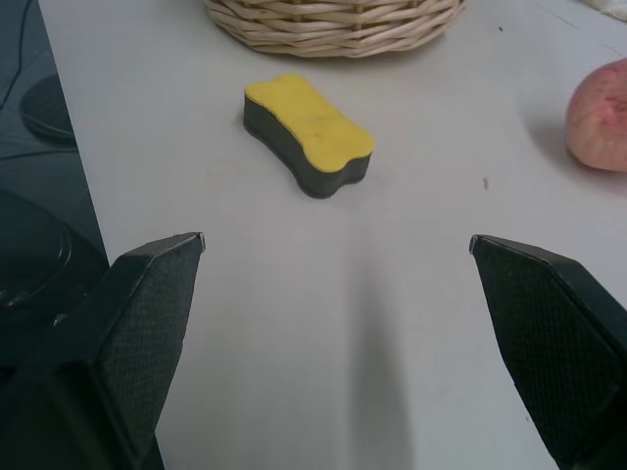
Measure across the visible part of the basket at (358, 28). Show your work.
True size ≈ 14.8 cm
Edge pixels: (223, 28), (446, 28)
Size in the image = 446 - 223 = 223 px
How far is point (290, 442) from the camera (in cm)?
12.3
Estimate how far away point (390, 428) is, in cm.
12.8
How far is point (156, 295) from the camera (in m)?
0.072
